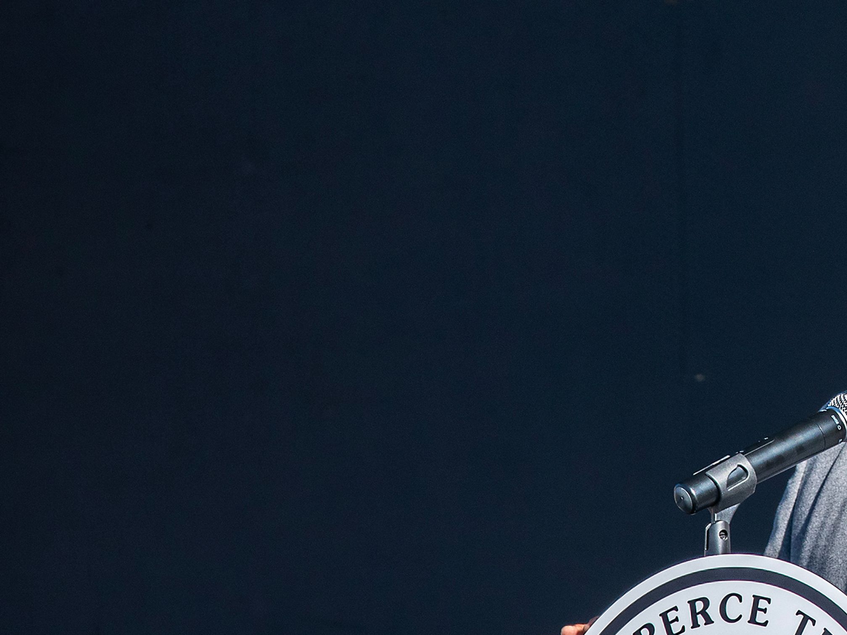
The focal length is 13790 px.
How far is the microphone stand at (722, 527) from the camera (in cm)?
1282.2
